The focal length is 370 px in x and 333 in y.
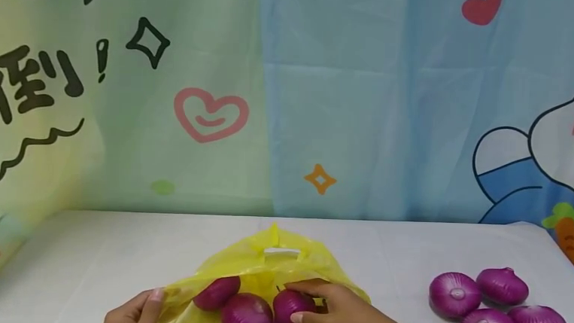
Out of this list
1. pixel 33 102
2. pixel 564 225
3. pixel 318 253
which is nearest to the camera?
pixel 318 253

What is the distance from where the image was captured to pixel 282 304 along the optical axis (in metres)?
0.499

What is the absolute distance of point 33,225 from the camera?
671 millimetres

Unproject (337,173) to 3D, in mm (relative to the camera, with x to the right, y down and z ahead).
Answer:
(96, 26, 696)

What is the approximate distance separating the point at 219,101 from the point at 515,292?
58.3 cm

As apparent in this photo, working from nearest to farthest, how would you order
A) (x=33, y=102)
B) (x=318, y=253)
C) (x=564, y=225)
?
1. (x=318, y=253)
2. (x=33, y=102)
3. (x=564, y=225)

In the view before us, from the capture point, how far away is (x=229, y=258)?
19.00 inches

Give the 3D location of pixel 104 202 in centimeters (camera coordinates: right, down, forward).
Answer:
(-35.6, 9.0, 74.6)

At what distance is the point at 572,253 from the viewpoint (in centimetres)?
66.3

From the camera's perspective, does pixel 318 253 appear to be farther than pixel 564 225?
No

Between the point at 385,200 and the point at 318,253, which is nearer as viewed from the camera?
the point at 318,253

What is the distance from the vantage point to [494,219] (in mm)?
783

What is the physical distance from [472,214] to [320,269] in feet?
1.625

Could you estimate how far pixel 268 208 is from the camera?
0.775 m

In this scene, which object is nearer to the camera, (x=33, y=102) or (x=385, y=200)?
(x=33, y=102)

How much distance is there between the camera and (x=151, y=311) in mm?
425

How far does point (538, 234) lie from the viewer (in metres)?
0.711

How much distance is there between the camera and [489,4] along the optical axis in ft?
1.802

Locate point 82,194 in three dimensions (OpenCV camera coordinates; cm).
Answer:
(-38.2, 6.9, 71.8)

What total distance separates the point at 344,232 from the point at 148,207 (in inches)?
15.78

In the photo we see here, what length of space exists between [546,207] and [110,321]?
31.61 inches

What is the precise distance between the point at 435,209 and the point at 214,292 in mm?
503

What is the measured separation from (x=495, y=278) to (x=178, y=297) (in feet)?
1.550
